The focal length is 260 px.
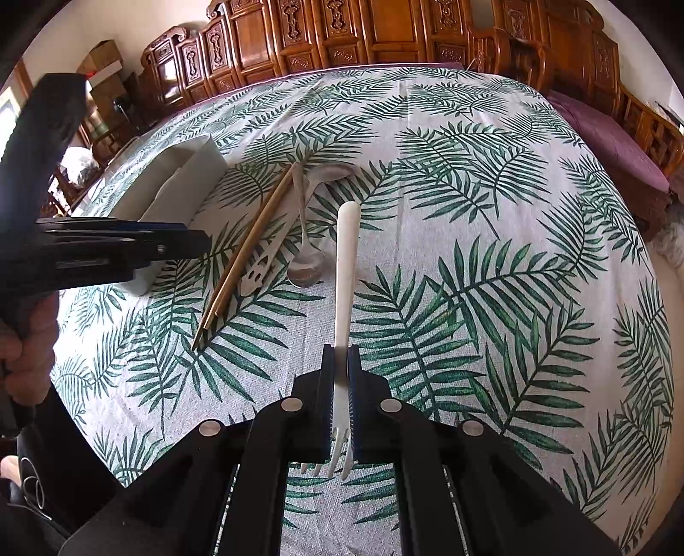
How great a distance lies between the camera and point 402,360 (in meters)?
0.144

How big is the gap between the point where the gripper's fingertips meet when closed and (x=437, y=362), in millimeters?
55

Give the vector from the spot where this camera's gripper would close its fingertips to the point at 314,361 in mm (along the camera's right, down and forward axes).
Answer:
(-16, 7, 25)

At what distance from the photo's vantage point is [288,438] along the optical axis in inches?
2.67

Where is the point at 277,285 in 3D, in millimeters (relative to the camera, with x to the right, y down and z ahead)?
(-45, -2, 187)

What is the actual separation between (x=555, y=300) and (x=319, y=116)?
1.215 ft

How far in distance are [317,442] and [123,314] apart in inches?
10.37

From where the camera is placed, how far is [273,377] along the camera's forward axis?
152 millimetres

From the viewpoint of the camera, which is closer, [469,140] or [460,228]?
[460,228]

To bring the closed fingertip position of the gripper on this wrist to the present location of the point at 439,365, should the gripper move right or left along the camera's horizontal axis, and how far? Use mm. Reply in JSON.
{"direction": "right", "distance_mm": 55}

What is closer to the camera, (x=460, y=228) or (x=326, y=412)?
(x=326, y=412)

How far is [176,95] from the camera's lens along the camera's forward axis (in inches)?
44.06

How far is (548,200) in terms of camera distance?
18.2cm

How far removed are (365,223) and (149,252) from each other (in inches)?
6.02

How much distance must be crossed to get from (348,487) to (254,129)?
45.4cm

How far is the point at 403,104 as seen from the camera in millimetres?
310

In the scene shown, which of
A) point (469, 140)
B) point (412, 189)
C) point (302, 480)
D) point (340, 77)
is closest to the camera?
point (302, 480)

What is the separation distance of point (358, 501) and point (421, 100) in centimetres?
46.7

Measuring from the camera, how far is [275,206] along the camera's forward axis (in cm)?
22.9

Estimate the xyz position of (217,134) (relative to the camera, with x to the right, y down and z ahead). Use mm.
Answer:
(-224, -282, 384)

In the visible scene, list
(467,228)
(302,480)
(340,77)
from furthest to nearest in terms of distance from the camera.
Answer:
(340,77) → (467,228) → (302,480)

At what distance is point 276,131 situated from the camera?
1.057ft

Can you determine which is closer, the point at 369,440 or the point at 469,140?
the point at 369,440

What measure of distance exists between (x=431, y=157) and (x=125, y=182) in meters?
0.624

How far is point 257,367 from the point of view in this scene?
158mm

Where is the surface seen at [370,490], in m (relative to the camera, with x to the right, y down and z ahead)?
(0.016, 0.107, 0.110)

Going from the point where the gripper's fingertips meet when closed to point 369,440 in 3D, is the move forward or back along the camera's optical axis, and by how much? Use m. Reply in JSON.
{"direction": "back", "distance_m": 0.060}
